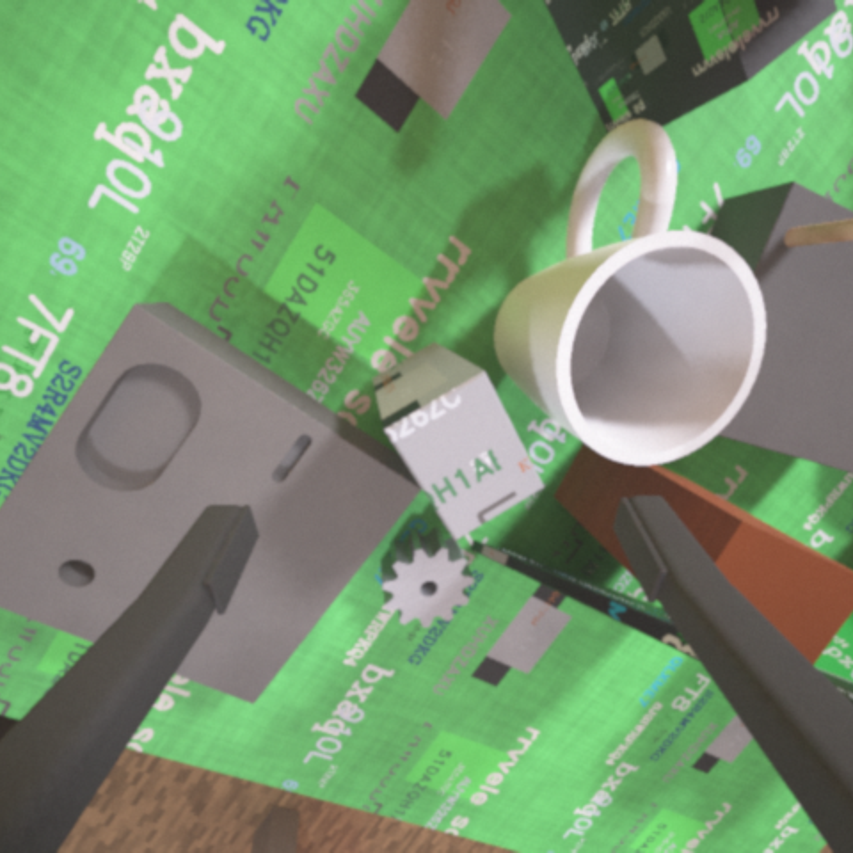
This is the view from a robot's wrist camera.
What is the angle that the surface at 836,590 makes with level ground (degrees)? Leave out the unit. 0
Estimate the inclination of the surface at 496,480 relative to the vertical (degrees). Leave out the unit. 90
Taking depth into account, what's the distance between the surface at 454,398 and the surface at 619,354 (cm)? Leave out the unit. 11.4
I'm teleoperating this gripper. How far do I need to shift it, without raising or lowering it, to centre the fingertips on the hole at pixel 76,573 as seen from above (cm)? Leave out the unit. 13.9
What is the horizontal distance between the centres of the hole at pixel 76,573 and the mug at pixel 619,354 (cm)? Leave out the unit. 22.2
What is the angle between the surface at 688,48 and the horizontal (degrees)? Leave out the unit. 90
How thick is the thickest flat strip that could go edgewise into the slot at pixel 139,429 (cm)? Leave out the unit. 2.9
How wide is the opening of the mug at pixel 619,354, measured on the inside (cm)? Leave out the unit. 6.4
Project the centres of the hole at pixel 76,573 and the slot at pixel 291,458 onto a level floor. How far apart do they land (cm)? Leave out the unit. 9.3
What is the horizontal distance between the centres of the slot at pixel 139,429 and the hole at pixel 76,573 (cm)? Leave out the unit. 6.5
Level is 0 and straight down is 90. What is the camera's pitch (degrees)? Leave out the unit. 71
